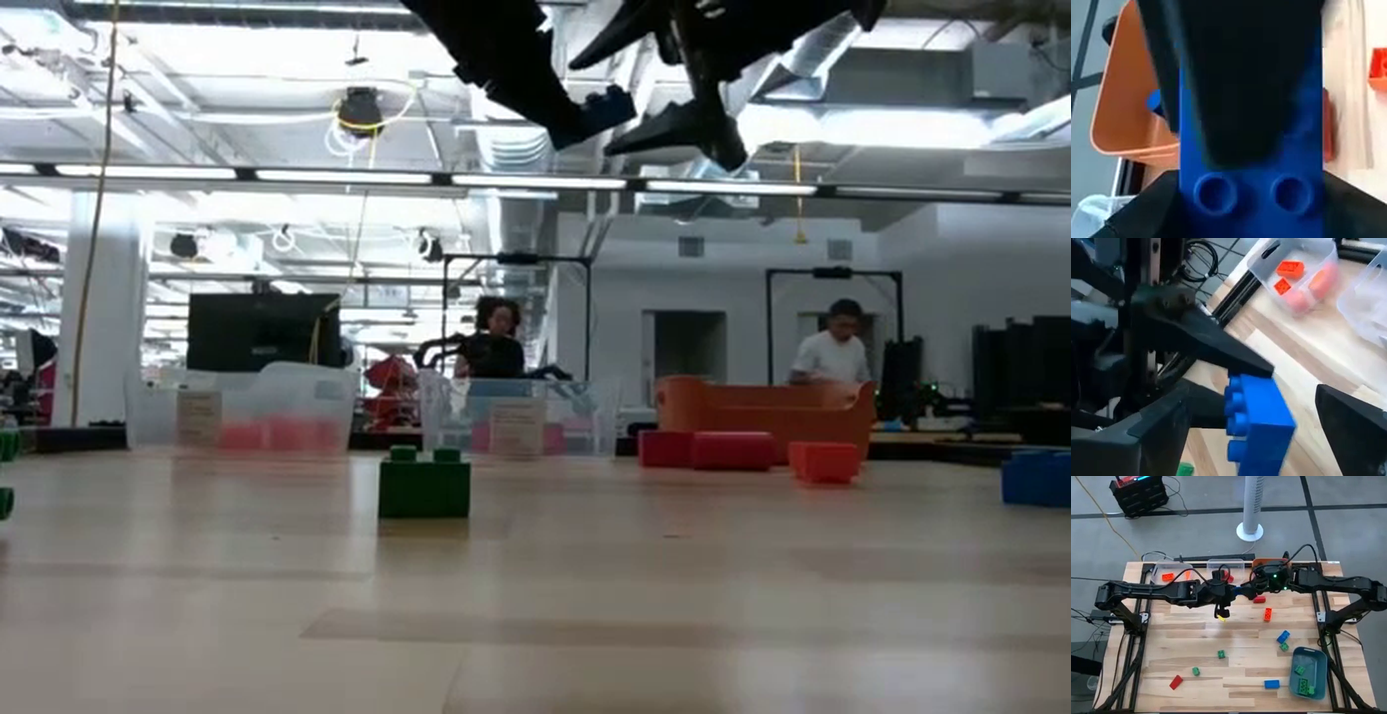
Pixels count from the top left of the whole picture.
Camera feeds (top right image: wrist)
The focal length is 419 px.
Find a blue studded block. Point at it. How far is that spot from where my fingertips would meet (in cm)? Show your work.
Where the fingertips would meet: pixel (1243, 193), depth: about 11.0 cm
Blue studded block: pixel (1254, 220), depth: about 8.7 cm
Forward = object depth - fingertip depth = 8.7 - 11.0 = -2.3 cm
Right of the fingertips: about 0.0 cm
Down from the fingertips: about 0.2 cm
Distance = sqrt(forward^2 + right^2 + down^2) = sqrt((-2.3)^2 + 0.0^2 + 0.2^2) = 2.3 cm
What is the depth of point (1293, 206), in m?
0.088
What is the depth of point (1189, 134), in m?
0.088
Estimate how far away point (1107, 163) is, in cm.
175.0
